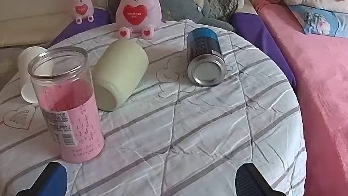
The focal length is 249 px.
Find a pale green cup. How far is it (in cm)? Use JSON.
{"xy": [121, 74], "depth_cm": 36.5}
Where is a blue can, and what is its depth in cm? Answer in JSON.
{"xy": [205, 62], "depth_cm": 38.4}
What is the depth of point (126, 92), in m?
0.369
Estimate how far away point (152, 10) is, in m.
0.568
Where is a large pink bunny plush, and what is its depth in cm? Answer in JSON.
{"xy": [137, 10], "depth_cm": 55.6}
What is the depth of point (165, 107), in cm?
37.8
